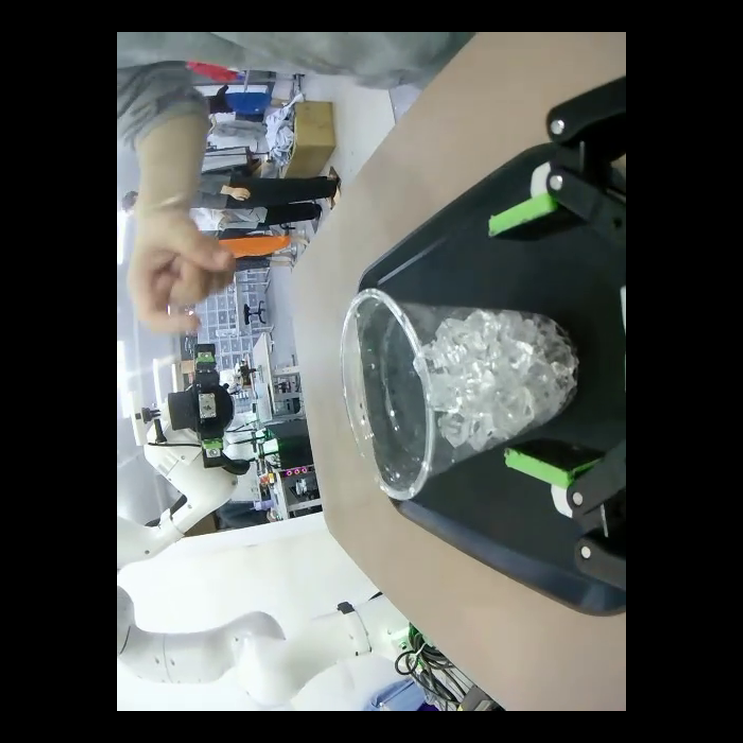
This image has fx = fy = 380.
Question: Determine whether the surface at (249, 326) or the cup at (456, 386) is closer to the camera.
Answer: cup at (456, 386)

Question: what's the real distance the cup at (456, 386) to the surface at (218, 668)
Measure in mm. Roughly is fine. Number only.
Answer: 726

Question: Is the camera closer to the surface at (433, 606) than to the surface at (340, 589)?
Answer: yes

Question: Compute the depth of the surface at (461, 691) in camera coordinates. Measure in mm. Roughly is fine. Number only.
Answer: 518

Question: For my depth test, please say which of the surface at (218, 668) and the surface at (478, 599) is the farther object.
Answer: surface at (218, 668)

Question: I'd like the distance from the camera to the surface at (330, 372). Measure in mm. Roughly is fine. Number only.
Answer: 611

